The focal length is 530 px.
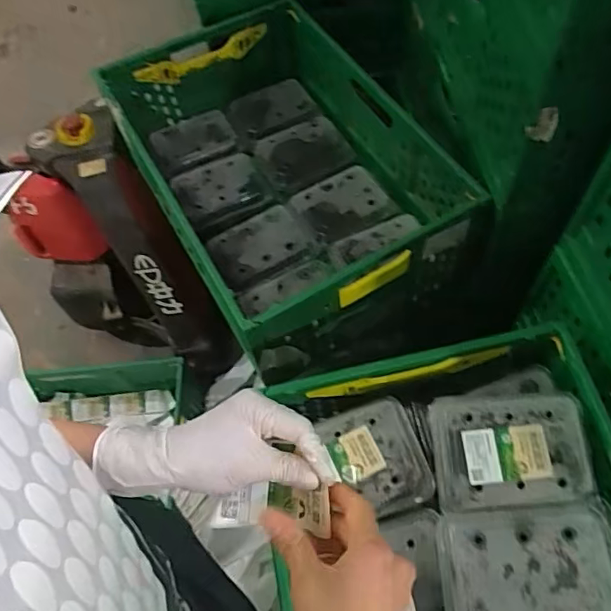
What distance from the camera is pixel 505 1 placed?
0.62 metres

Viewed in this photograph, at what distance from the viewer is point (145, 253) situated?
3.676ft

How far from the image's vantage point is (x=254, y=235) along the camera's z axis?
2.929ft

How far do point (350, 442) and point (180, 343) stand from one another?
765 mm

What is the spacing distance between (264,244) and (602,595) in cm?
65.3

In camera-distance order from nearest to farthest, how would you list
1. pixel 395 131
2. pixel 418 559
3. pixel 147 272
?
pixel 418 559, pixel 395 131, pixel 147 272

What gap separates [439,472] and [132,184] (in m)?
0.80

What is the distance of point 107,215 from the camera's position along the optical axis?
43.56 inches

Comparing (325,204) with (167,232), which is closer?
(325,204)

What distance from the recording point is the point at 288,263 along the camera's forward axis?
0.89 metres

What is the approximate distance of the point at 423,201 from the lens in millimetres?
899

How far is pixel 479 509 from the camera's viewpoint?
22.12 inches

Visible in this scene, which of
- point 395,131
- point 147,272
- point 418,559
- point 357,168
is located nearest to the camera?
point 418,559

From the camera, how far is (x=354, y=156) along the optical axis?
1.01m

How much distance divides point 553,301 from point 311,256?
1.268ft

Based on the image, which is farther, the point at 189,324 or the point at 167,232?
the point at 189,324

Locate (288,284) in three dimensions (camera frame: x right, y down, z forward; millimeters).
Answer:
(-25, -35, 863)

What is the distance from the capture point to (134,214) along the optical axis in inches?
42.18

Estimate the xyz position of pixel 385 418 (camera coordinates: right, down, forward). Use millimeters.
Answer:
(98, 138, 643)

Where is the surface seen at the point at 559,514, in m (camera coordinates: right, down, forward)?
(0.260, 0.214, 0.529)

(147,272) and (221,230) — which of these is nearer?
(221,230)

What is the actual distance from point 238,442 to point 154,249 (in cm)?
81.6

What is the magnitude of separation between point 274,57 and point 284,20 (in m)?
0.08
